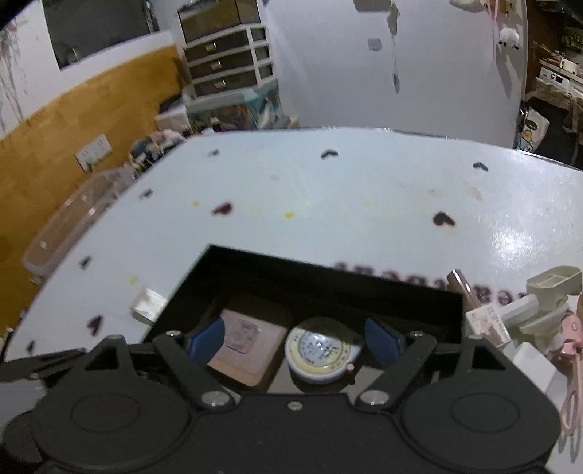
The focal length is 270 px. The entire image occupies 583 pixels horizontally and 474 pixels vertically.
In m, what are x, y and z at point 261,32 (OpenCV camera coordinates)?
(-0.156, -0.947, 0.876)

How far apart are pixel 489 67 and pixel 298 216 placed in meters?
1.107

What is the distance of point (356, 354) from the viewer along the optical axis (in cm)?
18.4

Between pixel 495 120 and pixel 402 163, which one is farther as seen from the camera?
pixel 495 120

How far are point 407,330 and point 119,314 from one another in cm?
30.6

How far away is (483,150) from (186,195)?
530mm

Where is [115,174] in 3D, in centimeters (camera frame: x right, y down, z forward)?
(-53.2, -22.8, 63.7)

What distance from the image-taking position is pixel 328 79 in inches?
40.47

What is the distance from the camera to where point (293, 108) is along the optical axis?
1.181 meters

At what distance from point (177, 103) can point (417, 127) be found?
3.815 ft

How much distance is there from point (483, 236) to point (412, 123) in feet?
3.256

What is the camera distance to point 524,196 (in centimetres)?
28.7

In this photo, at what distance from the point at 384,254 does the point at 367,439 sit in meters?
0.240

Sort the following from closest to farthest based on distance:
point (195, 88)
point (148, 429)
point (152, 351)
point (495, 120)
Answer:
1. point (148, 429)
2. point (152, 351)
3. point (495, 120)
4. point (195, 88)

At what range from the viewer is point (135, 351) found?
7.5cm

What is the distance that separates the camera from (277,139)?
50.7cm

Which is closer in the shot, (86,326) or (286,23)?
(86,326)

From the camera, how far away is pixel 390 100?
997 millimetres

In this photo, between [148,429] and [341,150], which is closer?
[148,429]

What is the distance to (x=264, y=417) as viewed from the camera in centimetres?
4.9

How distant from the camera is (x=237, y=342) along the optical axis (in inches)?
8.13

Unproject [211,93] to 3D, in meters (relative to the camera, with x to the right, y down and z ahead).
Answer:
(-0.378, -0.702, 1.003)

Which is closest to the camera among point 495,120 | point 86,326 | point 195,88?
point 86,326
